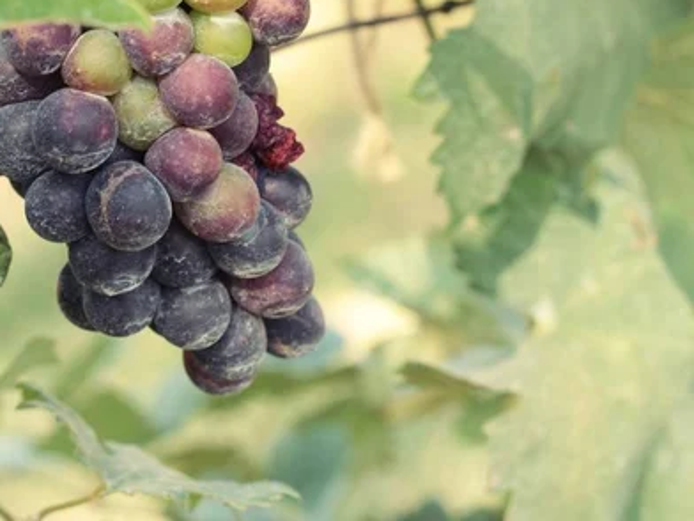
Prompt: Would you mind estimating how wide the purple grape at (128, 206) is, in centimeters? Just the number.
Response: 1.6

Prompt: Which is farther from the spot the photo was taken from, the large green leaf at (147, 466) or the purple grape at (128, 206)?
Response: large green leaf

